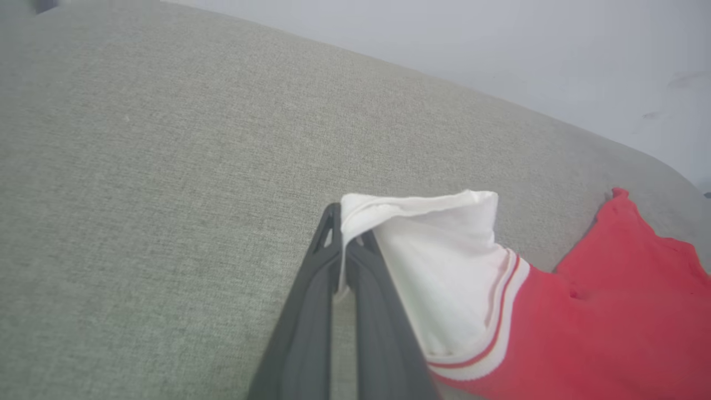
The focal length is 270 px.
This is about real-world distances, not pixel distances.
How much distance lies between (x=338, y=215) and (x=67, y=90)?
0.257 meters

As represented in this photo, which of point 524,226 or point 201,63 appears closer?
point 524,226

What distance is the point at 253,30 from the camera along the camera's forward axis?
0.350 meters

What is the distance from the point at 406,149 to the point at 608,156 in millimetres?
353

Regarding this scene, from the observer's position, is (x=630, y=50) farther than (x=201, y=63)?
Yes

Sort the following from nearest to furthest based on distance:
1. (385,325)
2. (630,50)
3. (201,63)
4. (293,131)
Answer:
(385,325) < (293,131) < (201,63) < (630,50)

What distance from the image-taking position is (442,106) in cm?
33.6

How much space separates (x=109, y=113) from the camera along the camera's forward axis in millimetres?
194

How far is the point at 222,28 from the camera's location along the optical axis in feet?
1.086

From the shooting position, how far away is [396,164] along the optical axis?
23.9 cm

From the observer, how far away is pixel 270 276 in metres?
0.155

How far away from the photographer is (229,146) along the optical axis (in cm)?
20.3

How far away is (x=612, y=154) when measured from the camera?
1.315 feet

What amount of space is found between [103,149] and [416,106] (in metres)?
0.287

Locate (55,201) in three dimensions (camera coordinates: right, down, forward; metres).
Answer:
(-0.172, 0.007, 0.147)

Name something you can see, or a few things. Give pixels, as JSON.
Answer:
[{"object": "white sleeve", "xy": [433, 249]}]

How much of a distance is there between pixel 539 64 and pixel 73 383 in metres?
0.780

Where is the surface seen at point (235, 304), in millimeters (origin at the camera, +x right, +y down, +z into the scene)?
(-64, 61, 143)
